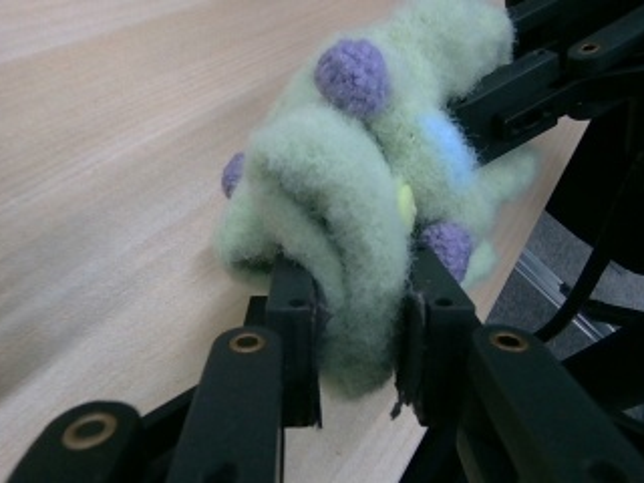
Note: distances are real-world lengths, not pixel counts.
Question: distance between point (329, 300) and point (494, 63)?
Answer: 3.5 in.

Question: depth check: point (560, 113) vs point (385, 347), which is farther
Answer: Point (560, 113).

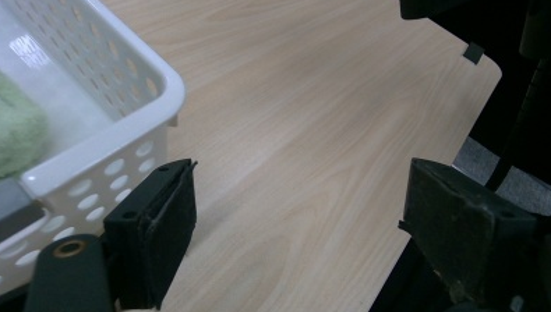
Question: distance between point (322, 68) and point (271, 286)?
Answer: 8.0 in.

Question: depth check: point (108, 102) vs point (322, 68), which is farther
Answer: Point (322, 68).

